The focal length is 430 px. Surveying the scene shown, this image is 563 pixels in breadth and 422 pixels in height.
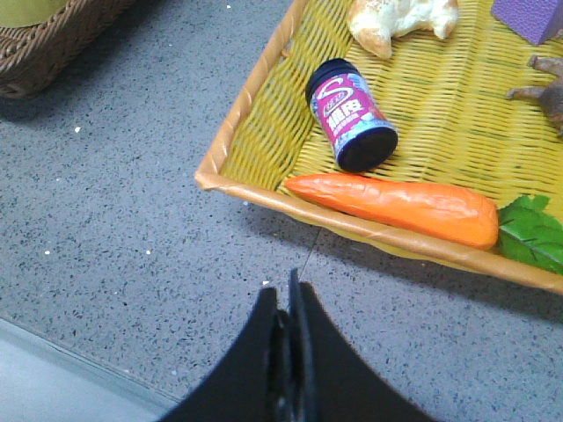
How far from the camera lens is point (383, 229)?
0.24m

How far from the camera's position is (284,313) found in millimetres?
99

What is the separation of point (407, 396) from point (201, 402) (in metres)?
0.23

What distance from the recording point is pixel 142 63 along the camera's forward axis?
0.43 metres

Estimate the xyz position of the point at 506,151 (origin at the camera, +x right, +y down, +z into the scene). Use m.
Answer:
(0.180, -0.039, 0.346)

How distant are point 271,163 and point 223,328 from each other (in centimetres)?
12.1

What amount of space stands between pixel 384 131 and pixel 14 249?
28.0 cm

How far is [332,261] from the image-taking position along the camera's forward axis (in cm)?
30.5

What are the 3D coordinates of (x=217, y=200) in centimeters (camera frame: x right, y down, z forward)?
(-4.7, 0.0, 33.6)

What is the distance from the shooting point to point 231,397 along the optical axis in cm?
6.7

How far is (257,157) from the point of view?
0.31m

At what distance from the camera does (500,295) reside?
0.29 meters

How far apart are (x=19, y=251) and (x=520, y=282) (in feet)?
1.07

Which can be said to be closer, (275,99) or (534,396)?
(534,396)

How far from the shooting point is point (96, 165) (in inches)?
14.15

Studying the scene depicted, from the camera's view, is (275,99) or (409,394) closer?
(409,394)

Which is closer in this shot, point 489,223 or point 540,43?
point 489,223

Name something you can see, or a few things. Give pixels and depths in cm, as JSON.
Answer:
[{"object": "pink label", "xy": [351, 115], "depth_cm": 30.8}, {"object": "orange carrot", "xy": [396, 207], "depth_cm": 28.3}, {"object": "green leaf", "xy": [532, 230], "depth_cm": 26.1}]
